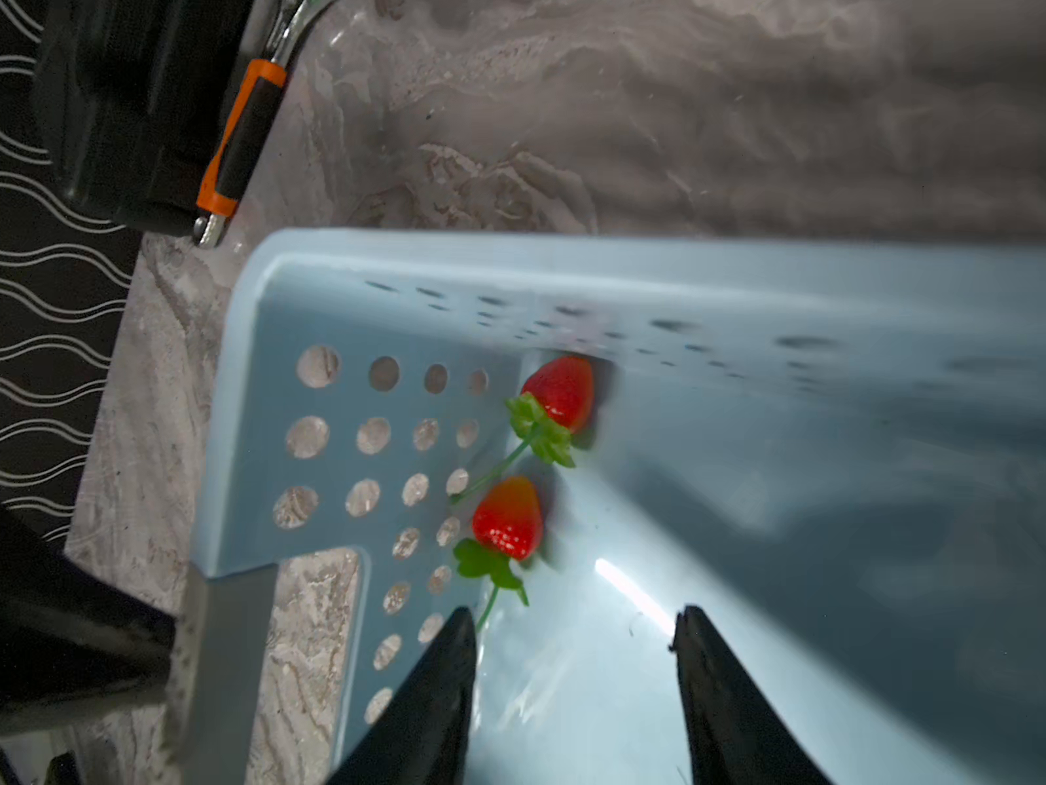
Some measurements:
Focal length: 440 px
[request] Verify: width of the red berry @ (508,527) > 1 centimetre? Return a boolean.
[reply] true
[request] How far would I have to move to get from the red berry @ (508,527) to the blue basket @ (901,459) in a straight line?
[reply] approximately 10.4 centimetres
[request] For the red berry @ (508,527) and the blue basket @ (901,459), whose distance to the camera is larger?
[reply] the red berry
